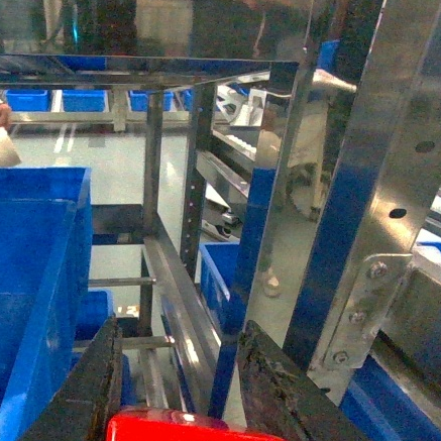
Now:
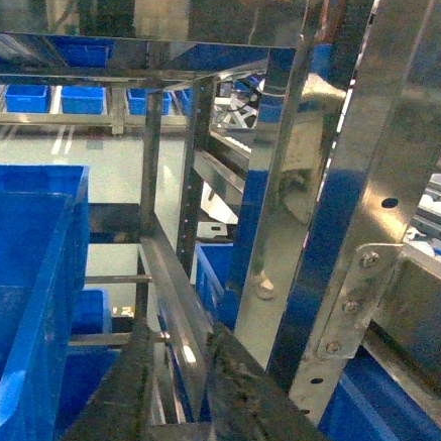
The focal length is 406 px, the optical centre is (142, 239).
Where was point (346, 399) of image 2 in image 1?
[354, 404]
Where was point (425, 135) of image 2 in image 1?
[434, 144]
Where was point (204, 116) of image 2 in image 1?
[206, 115]
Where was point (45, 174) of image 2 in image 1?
[47, 176]
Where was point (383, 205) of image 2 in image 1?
[391, 215]
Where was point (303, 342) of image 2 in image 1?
[309, 352]
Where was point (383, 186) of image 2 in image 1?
[392, 195]
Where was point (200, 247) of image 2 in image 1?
[204, 246]
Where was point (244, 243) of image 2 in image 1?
[248, 257]
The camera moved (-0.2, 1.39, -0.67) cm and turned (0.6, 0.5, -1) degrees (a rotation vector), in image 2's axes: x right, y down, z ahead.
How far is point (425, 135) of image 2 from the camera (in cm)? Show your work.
Same point in image 1: (434, 144)
Lens distortion: small
Without the rotation = (434, 144) rotated by (-0.6, -0.5, 1) degrees = (430, 154)
Parallax in y = 154 - 135 = 19 px
Pixels from centre = 154 - 239 = -85 px
Depth = (focal length * move down - pixels from centre * move ahead) / parallax = (406 * 1.39 - (-85) * (-0.67)) / 19 = (564.34 - 56.95) / 19 = 507.39 / 19 = 26.7 cm
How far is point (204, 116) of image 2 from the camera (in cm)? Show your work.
Same point in image 1: (206, 115)
Lens distortion: small
Without the rotation = (206, 115) rotated by (-0.6, -0.5, 1) degrees = (204, 121)
Parallax in y = 121 - 116 = 5 px, too small to triangulate
Depth ≈ 92.3 cm
